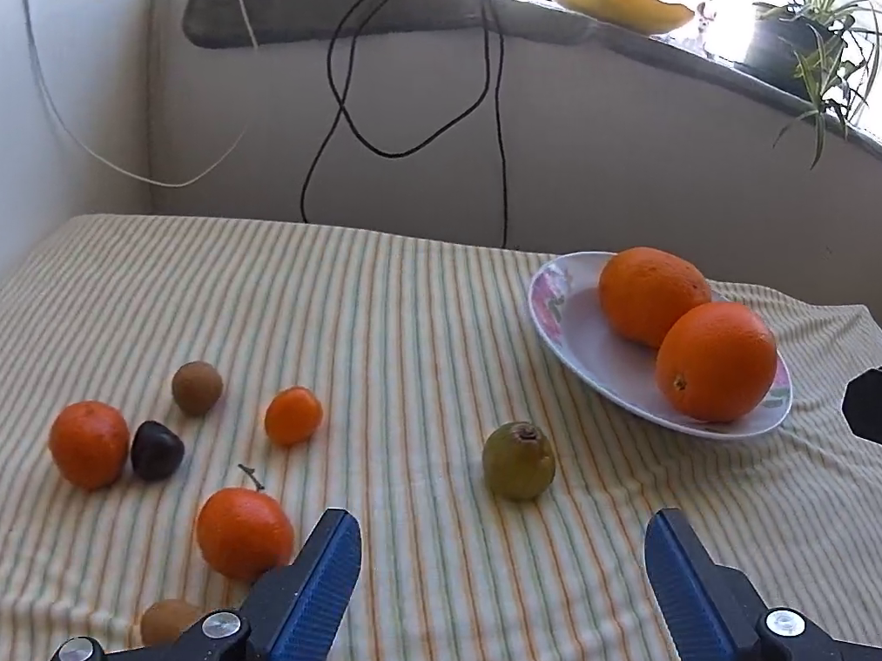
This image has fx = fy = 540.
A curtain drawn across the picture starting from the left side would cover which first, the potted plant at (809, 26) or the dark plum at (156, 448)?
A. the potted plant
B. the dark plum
B
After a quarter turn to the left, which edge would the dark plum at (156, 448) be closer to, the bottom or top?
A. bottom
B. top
A
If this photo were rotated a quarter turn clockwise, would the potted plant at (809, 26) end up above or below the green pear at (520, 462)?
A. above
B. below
B
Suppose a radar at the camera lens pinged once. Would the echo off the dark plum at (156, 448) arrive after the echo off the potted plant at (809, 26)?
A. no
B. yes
A
